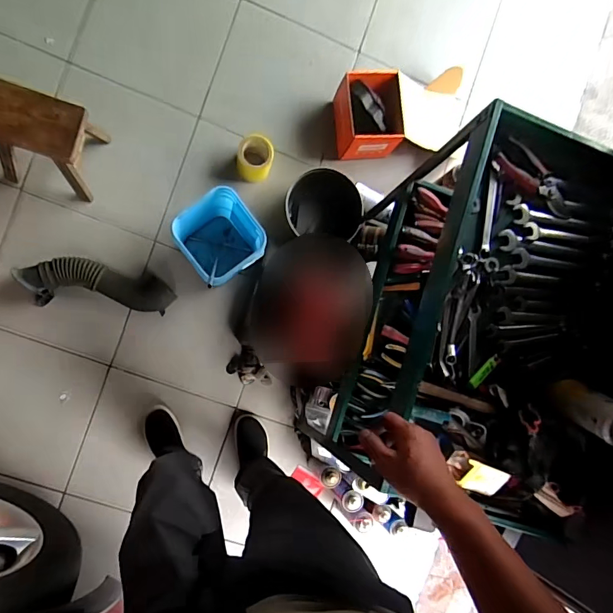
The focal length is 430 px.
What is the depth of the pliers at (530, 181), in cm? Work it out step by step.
Edge pixels: (497, 153), (567, 215)
True size across the view ≈ 16.1 cm
Size in the image = √((567 - 497)² + (215 - 153)²) = 94 px
Distance from the camera = focal length × true size / size in the image = 430 × 16.1 / 94 = 73.6 cm
